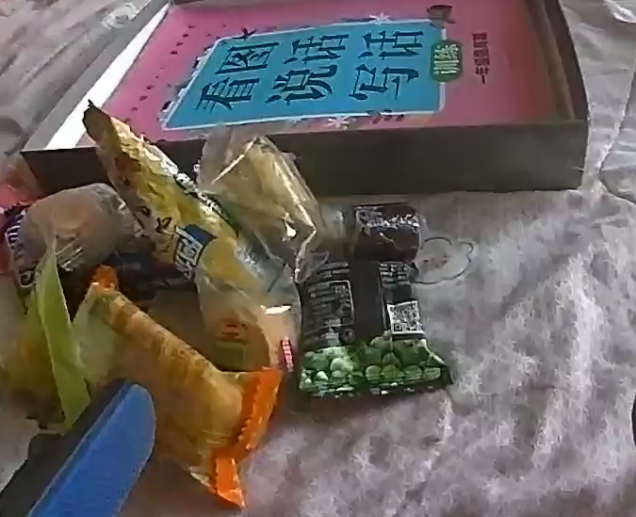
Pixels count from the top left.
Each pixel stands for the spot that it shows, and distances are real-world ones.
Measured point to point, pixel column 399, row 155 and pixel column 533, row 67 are 12 cm apart.
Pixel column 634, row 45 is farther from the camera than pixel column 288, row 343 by 11 cm.
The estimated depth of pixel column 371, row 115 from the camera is 30 cm.
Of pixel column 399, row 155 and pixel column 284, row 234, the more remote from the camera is pixel column 399, row 155.
